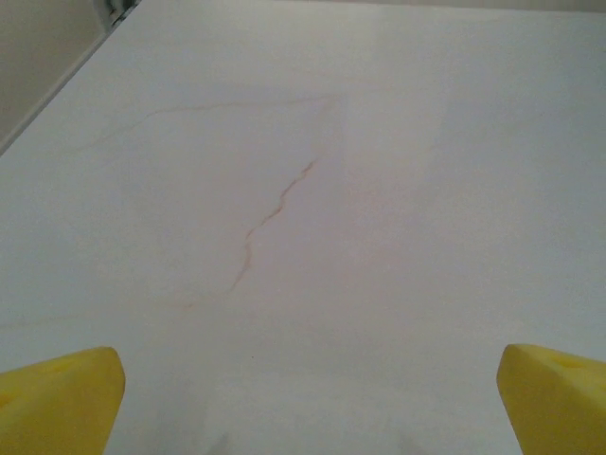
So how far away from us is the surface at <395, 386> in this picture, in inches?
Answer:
6.0 in
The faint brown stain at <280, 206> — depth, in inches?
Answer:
8.3 in
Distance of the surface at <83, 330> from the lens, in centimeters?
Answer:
17.1 cm
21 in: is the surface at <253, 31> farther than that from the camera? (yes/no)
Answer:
no
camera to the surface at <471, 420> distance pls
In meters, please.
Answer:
0.145 m
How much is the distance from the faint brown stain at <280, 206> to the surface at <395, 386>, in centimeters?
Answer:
11.0 cm
